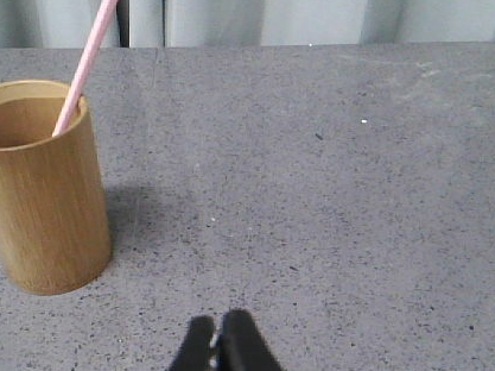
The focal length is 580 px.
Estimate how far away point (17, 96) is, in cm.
38.9
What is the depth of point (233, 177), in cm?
51.6
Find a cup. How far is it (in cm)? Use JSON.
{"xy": [35, 181], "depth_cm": 34.5}
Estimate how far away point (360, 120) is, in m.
0.584
